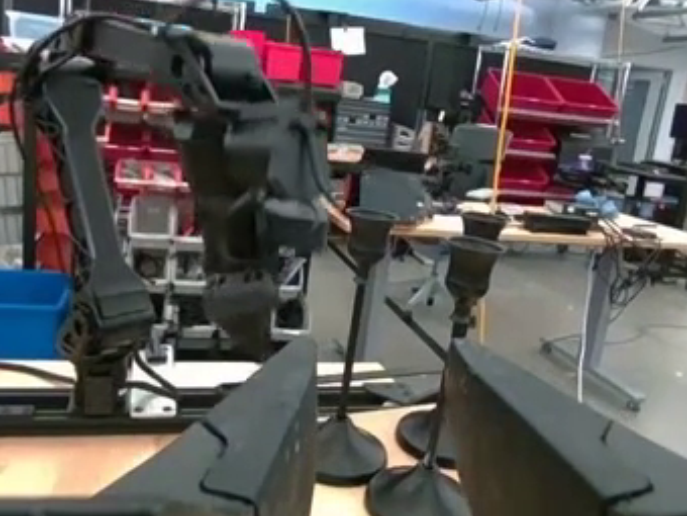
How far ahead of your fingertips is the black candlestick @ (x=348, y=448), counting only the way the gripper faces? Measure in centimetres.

~25.9 cm.

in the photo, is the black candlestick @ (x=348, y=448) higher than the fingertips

No.

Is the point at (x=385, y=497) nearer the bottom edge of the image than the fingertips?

Yes.

